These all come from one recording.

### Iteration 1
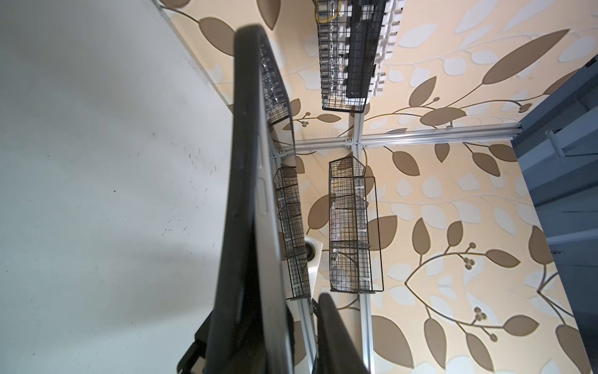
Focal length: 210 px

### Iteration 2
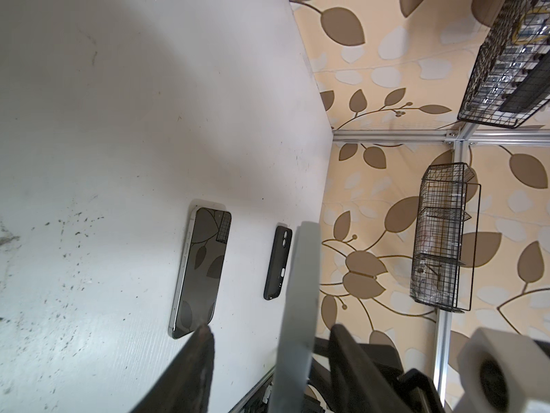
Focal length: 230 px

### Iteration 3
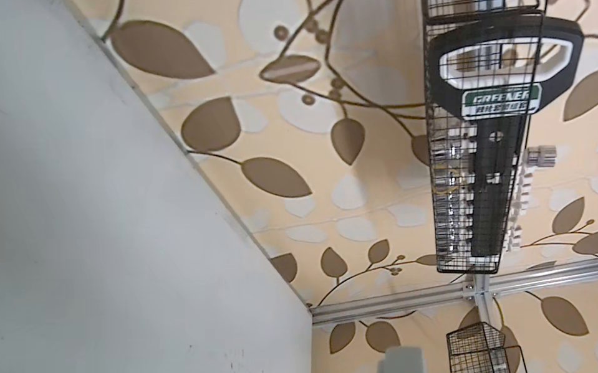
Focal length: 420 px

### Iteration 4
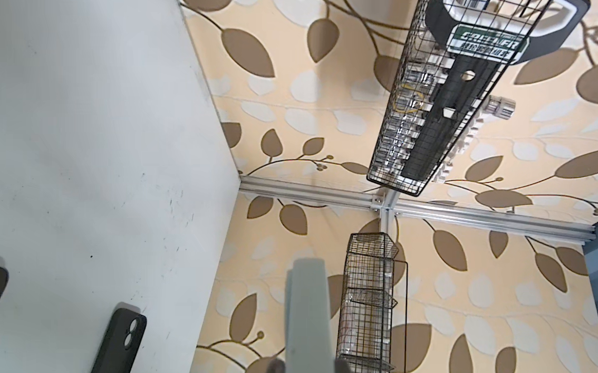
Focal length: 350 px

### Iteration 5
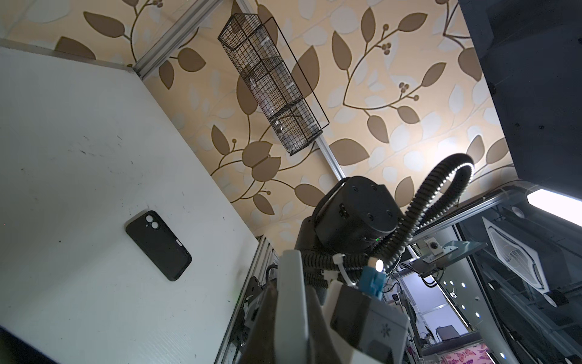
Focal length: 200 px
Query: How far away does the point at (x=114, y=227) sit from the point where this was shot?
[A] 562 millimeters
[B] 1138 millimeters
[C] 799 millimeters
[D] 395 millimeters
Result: D
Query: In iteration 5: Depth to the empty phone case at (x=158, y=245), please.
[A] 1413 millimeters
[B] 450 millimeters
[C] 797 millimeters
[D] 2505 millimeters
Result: B
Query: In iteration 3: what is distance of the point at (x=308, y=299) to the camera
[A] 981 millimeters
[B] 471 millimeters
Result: A
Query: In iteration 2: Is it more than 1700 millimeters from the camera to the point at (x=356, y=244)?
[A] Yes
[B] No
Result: B
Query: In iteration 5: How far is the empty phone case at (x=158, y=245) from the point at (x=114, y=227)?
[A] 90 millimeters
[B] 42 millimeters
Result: A
